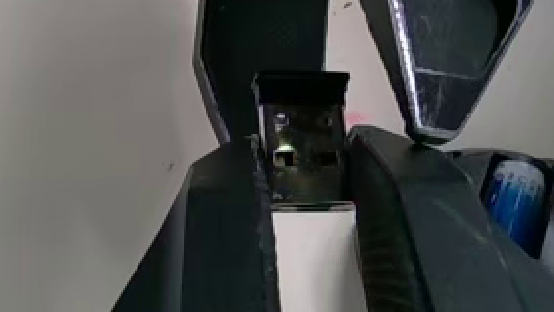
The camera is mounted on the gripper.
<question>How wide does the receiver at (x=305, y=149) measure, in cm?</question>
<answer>1.0 cm</answer>
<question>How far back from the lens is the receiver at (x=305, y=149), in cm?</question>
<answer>9.6 cm</answer>
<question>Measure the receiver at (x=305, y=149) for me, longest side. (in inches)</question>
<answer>0.7 in</answer>
